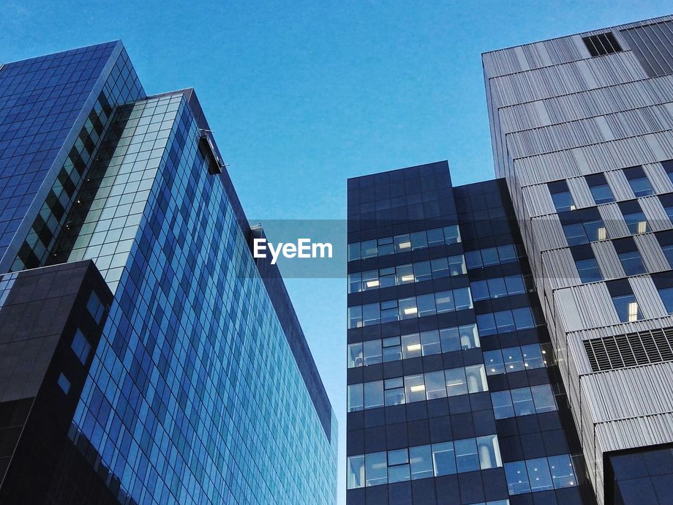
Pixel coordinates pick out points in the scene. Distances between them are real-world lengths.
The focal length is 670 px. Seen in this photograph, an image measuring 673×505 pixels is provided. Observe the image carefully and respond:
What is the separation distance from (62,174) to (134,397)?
89.5ft

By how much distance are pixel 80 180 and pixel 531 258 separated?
51.7m

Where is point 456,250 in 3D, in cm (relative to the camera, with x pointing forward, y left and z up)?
(6549, -1176, 18)

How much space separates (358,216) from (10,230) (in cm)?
3481

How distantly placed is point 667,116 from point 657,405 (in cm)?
3437

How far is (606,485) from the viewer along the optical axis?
40.9m

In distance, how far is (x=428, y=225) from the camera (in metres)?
69.6

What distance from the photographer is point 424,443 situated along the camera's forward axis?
50.1 m

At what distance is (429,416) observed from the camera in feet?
170

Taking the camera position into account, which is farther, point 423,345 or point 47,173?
point 47,173

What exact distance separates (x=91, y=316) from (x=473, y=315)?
33.6 metres

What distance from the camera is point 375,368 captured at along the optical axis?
5699 cm

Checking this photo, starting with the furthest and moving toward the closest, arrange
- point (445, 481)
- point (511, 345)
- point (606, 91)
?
1. point (606, 91)
2. point (511, 345)
3. point (445, 481)

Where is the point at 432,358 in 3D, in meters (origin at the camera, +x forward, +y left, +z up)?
(56.33, -8.12, -8.96)

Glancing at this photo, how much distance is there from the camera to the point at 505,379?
182 ft

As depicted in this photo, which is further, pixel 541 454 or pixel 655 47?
pixel 655 47

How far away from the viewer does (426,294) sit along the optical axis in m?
62.3

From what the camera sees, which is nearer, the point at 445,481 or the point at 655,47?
the point at 445,481

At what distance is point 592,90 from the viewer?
70.2m

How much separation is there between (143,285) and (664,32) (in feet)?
216

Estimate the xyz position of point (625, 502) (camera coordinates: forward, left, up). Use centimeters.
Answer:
(3738, -1641, -1417)

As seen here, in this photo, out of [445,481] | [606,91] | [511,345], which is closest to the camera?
[445,481]

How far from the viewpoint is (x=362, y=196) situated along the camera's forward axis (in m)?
76.3
